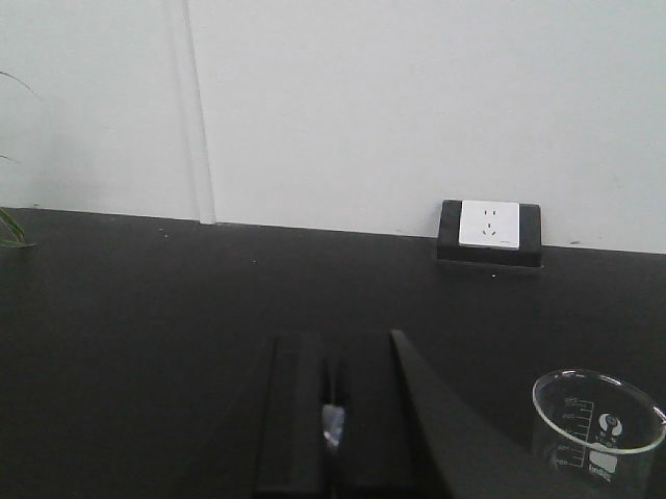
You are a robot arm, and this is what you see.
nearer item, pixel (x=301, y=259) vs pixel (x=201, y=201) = pixel (x=301, y=259)
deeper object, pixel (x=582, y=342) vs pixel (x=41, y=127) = pixel (x=41, y=127)
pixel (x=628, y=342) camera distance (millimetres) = 572
